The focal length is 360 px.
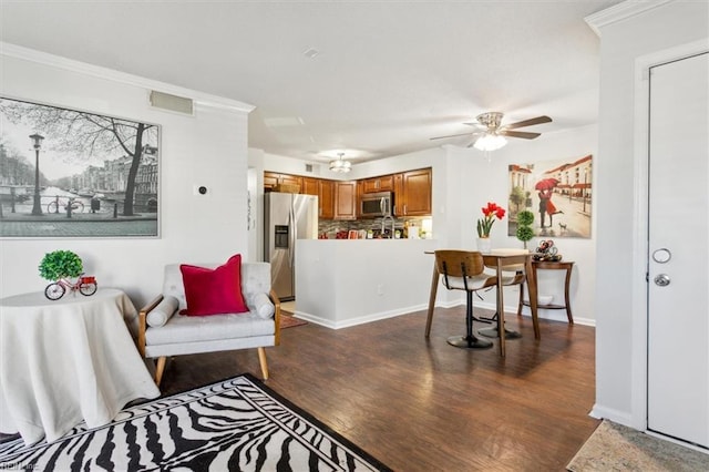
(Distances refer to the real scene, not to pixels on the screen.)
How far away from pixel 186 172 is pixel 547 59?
3145 millimetres

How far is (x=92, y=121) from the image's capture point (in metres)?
2.83

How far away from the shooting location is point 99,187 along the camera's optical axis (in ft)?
9.36

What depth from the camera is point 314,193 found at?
6.45m

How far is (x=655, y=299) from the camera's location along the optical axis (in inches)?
76.5

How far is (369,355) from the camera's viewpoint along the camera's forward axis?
10.8 feet

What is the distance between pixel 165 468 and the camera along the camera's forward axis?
1690 millimetres

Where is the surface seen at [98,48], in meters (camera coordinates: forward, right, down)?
(2.55, -1.83, -1.34)

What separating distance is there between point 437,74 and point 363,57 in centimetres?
67

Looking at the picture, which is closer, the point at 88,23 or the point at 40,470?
the point at 40,470

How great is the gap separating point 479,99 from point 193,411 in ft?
11.4

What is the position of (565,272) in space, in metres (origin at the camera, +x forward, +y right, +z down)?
(4.56, 2.69, 0.46)

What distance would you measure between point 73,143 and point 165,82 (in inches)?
34.7

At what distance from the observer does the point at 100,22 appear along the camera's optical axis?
2.25 m

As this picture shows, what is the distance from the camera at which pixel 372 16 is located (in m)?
2.17

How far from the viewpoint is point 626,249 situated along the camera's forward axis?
2.05 m

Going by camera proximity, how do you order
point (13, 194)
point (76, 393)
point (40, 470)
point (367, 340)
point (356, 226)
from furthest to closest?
1. point (356, 226)
2. point (367, 340)
3. point (13, 194)
4. point (76, 393)
5. point (40, 470)

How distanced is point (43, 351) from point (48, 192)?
125cm

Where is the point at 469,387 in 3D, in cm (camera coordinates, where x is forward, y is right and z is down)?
(258, 83, 109)

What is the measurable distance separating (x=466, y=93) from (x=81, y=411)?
375 cm

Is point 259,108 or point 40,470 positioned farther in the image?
point 259,108

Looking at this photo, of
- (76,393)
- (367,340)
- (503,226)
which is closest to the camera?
(76,393)

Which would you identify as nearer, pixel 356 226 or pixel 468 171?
pixel 468 171
